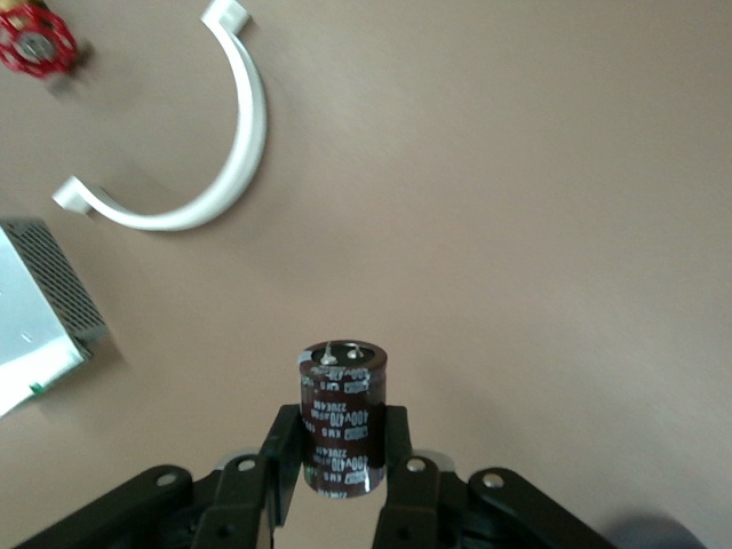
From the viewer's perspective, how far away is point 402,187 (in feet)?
1.01

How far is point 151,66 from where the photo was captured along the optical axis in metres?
0.33

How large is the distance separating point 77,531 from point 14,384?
1.054ft

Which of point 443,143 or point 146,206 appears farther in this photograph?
point 146,206

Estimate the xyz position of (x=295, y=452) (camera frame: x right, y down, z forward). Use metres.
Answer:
(-0.025, 0.059, 0.150)

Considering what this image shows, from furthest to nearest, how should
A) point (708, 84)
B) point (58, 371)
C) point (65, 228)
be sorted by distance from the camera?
point (65, 228), point (58, 371), point (708, 84)

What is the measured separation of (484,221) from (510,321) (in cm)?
7.2

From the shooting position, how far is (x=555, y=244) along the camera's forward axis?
296 mm

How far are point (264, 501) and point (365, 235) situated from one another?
23.2cm

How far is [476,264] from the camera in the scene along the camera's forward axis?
306mm

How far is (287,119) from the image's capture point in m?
0.32

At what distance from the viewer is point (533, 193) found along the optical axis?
29.5 cm

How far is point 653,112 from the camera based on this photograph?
0.28 m

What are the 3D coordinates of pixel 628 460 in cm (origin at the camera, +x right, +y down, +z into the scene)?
(17.9, 12.5, 30.3)

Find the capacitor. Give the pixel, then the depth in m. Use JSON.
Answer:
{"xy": [340, 412], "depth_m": 0.142}

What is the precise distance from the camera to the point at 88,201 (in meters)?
0.32

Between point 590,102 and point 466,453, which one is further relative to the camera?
point 466,453

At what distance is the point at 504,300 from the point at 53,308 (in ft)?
1.07
